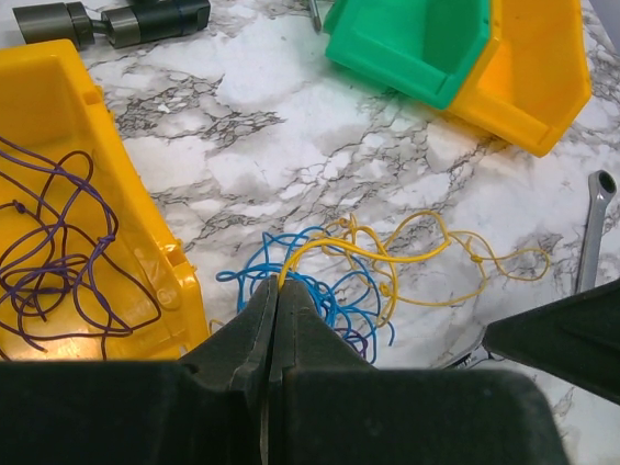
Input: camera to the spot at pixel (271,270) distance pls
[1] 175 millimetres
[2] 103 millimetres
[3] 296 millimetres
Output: 3
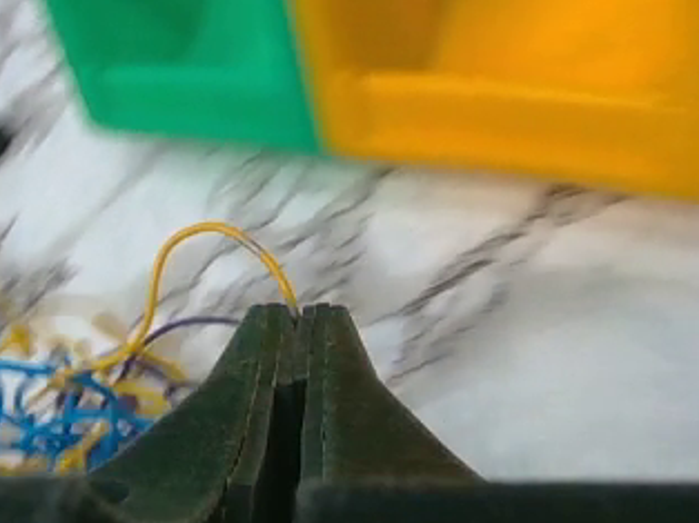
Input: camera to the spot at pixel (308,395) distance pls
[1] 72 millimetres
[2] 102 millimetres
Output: 2
